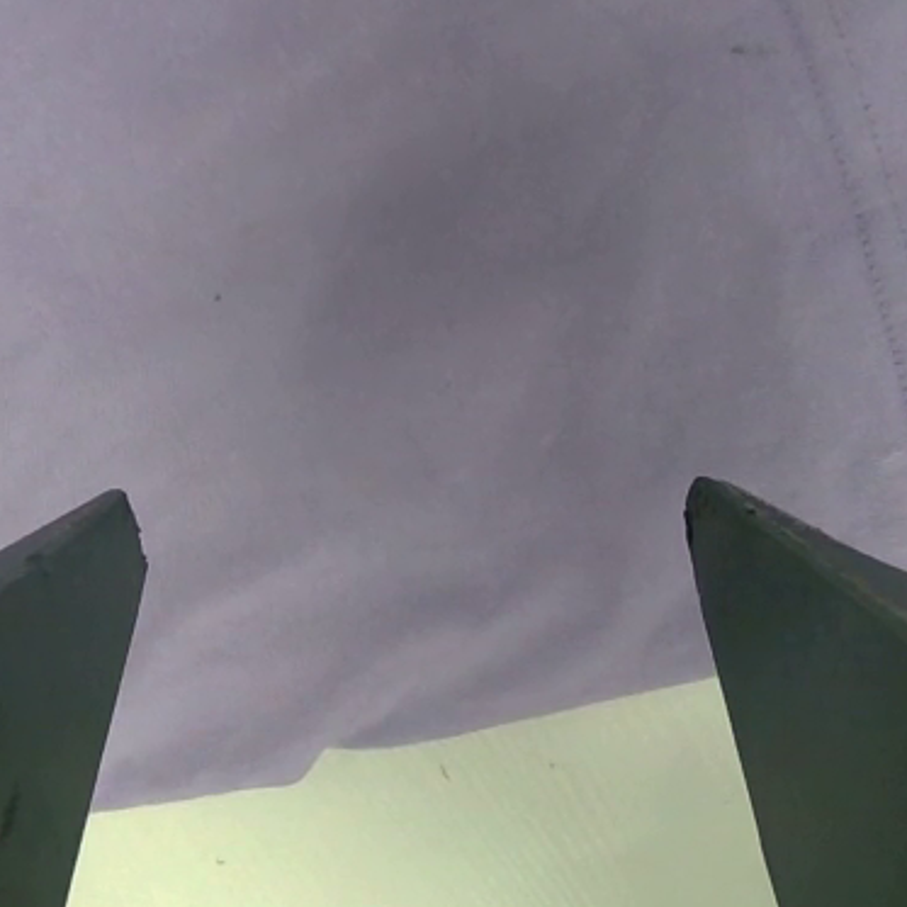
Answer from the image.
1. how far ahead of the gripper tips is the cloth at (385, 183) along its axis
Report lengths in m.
Approximately 0.075 m.
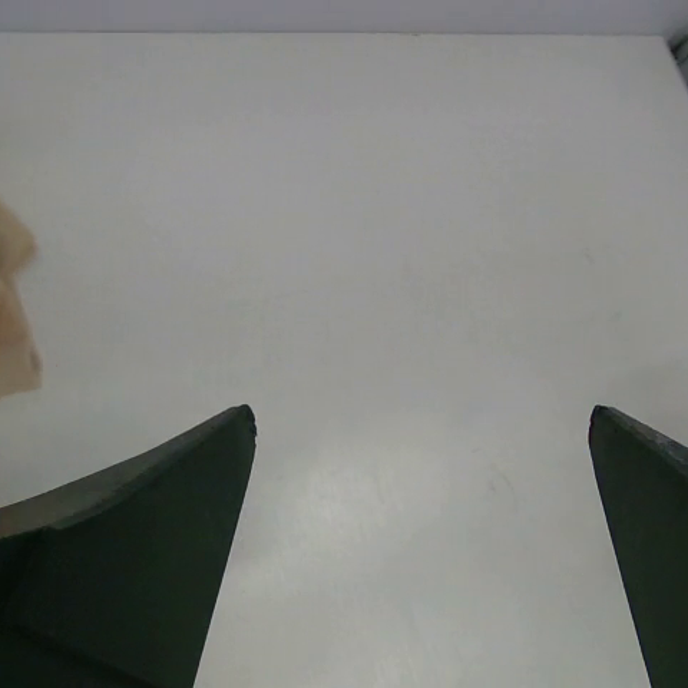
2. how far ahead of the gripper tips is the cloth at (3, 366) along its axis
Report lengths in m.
Approximately 0.146 m.
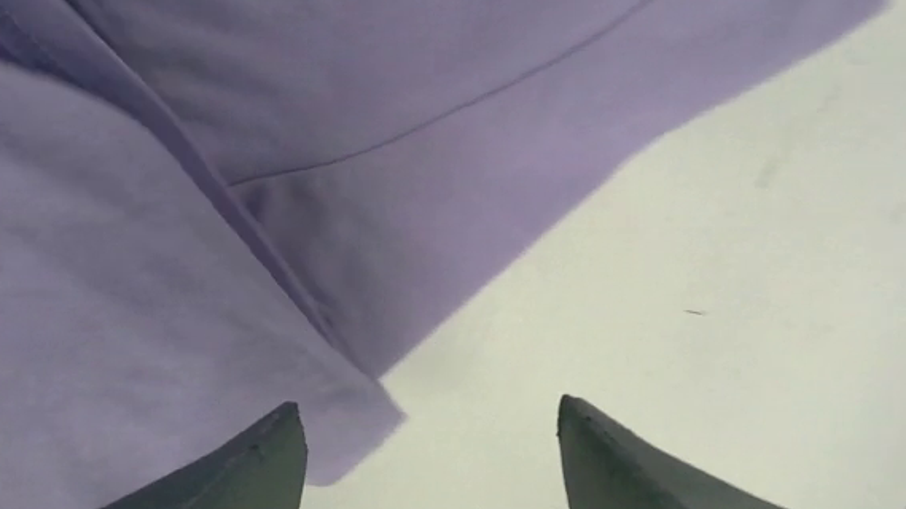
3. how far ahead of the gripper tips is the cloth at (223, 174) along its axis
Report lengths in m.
Approximately 0.086 m.
